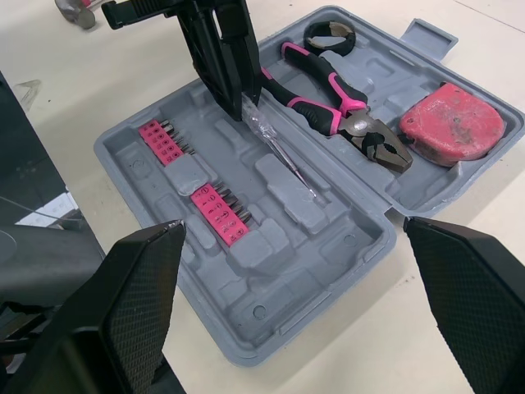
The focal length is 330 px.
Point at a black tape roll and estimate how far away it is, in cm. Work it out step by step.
Position in the image: (321, 29)
Opposite edges: (303, 37), (355, 39)
Apparent span = √((355 − 303)² + (39 − 37)²) = 52 px
Real span ≈ 4.5 cm
Depth = focal length × real span ÷ apparent span = 330 × 4.5 ÷ 52 = 28.6 cm
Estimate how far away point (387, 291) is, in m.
0.19
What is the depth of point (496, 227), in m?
0.20
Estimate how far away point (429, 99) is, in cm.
23.2
